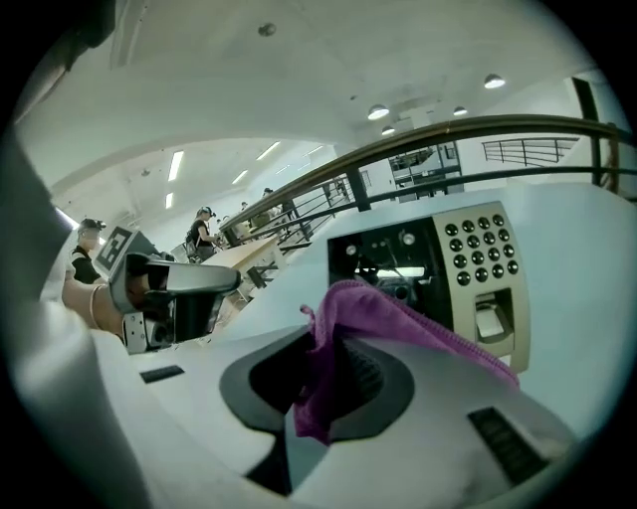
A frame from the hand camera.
Question: What's the camera's distance to the surface at 259,127? Reply in plain English.
Answer: 195 centimetres or so.

Question: Range to the cloth located at 398,323? Reply in plain English.
Answer: The cloth located at 398,323 sits about 10 centimetres away.

Question: Say the depth of the surface at 357,275. Reply in plain English.
Answer: About 12 centimetres from the camera.

Question: What's the distance to the surface at 318,283 from the camera position? Reply in plain English.
Answer: The depth is 29 centimetres.

Question: How far from the cloth located at 398,323 is the surface at 187,334? Reply in plain English.
Answer: Close to 23 centimetres.

Question: How far apart are the surface at 297,131 and the surface at 347,165 in real space, point to point? Reply in plain English.
Answer: Close to 298 centimetres.

Question: Would you say the surface at 414,302 is behind the surface at 187,334, depth-wise, from the camera's view?
Answer: No

Question: For this image, determine the depth of the surface at 347,165. Reply in plain English.
Answer: It's 64 centimetres away.

